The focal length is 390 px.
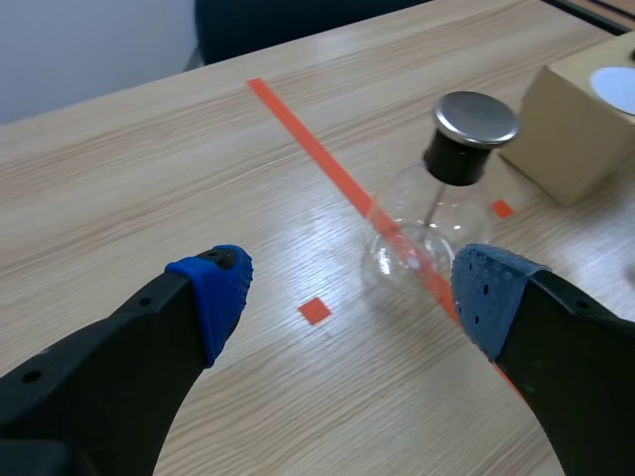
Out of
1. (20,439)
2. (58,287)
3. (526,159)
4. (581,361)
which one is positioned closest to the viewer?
(20,439)

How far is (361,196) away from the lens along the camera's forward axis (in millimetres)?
390

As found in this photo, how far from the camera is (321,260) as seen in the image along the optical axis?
1.135 ft

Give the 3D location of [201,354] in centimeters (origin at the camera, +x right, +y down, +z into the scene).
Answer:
(-3.3, 3.0, 10.9)

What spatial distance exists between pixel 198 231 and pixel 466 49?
460 millimetres

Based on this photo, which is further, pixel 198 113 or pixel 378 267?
pixel 198 113

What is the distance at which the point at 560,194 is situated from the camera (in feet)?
1.266

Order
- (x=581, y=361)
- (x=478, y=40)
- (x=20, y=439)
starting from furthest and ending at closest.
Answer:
(x=478, y=40) > (x=581, y=361) > (x=20, y=439)

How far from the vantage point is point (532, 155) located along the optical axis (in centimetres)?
39.3

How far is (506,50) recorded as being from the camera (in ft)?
1.815

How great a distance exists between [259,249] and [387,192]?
0.425 feet

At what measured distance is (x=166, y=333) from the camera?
90mm

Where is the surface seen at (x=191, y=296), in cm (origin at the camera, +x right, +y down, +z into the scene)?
(-3.3, 1.3, 10.0)

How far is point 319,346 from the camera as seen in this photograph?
301 mm

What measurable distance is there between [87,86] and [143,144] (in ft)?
1.014

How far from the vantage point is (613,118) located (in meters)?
0.316

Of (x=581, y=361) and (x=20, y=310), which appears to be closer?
(x=581, y=361)

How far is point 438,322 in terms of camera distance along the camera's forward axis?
314 mm

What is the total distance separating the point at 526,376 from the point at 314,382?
20.8cm

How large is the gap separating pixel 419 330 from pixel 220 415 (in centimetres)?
16.1

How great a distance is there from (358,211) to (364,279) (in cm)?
7.5

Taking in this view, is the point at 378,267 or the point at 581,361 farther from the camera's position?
the point at 378,267

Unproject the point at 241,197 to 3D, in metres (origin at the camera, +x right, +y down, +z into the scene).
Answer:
(-0.078, -0.048, 0.386)
